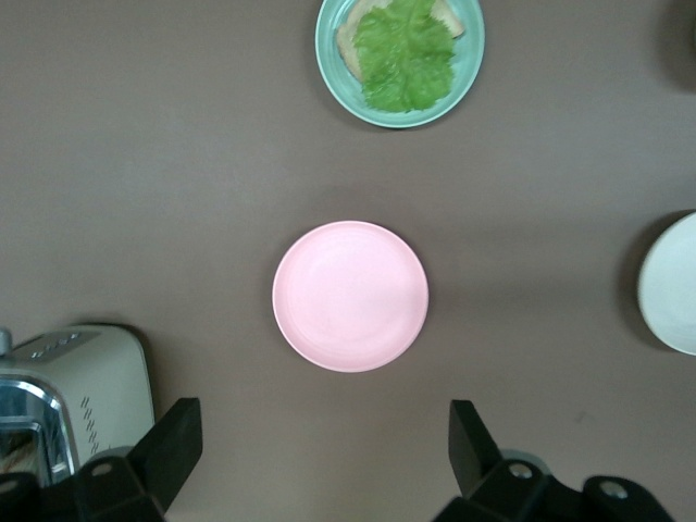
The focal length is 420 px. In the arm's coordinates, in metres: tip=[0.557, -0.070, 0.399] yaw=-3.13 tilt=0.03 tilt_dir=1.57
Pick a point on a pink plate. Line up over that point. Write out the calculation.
Pink plate: at (350, 296)
Going straight down, the gripper lands at: (343, 276)
Offset right in the picture ≈ 0.009 m
Offset up in the picture ≈ -0.026 m
Picture right, in the arm's axes = (cos(yaw), sin(yaw)) = (cos(-3.13), sin(-3.13)) = (-1.000, -0.012)
Picture up, in the arm's axes = (-sin(yaw), cos(yaw)) = (0.012, -1.000)
Move = offset right · picture right + offset up · picture up = 0.009 · (-1.000, -0.012) + (-0.026) · (0.012, -1.000) = (-0.009, 0.026) m
Goal = tip + move = (0.557, -0.070) + (-0.009, 0.026) = (0.548, -0.044) m
Distance to move = √((-0.009)² + 0.026²) = 0.028 m
Lined up to begin with (within 0.02 m)? 0.028 ≥ 0.02, so no
